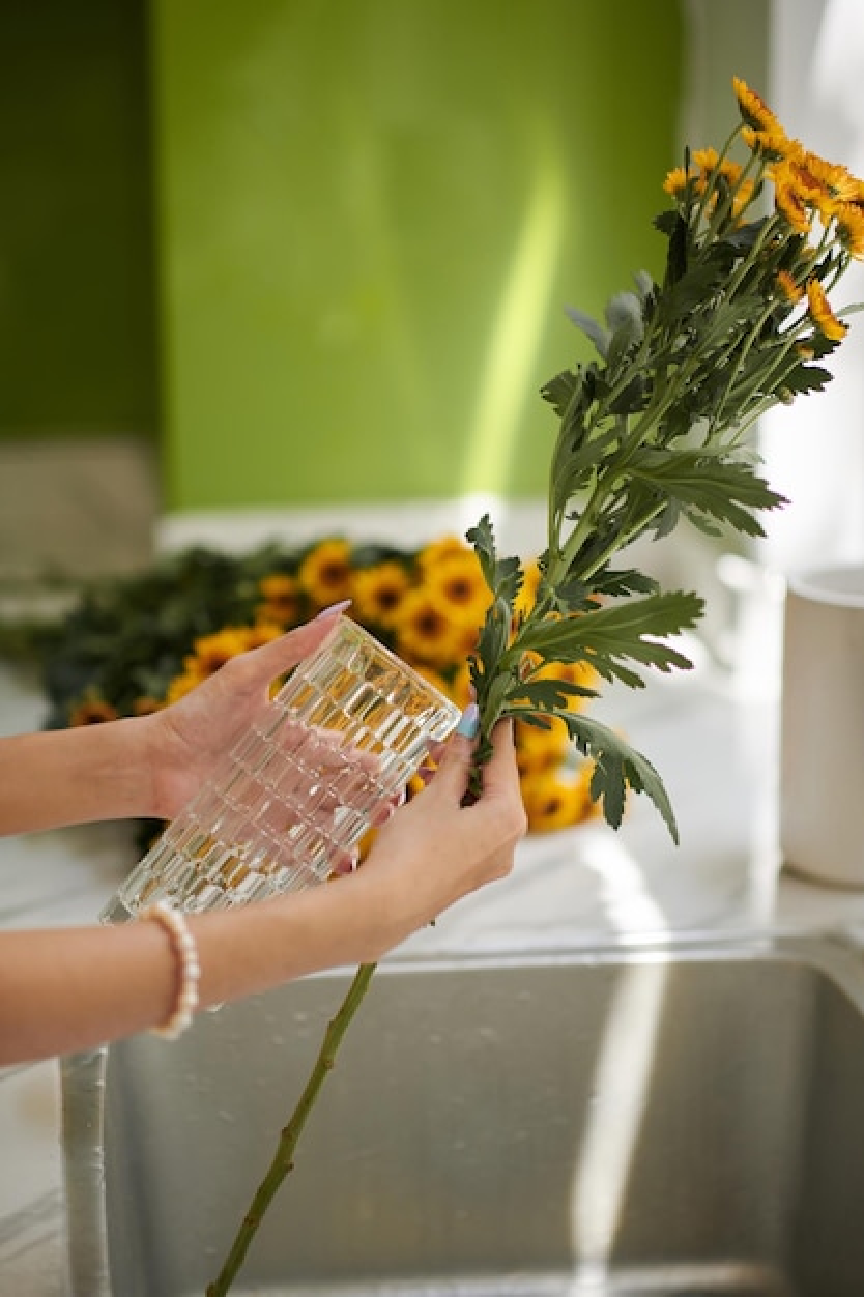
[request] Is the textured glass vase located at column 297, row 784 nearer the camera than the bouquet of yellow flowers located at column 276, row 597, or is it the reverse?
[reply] textured glass vase
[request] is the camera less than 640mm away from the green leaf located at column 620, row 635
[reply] no
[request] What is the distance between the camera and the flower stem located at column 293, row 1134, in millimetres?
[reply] 1296
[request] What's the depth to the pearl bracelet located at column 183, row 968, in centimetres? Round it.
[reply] 113
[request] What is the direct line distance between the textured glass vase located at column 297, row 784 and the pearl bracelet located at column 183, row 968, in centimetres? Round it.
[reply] 19
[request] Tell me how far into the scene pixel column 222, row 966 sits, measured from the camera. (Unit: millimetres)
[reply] 1138
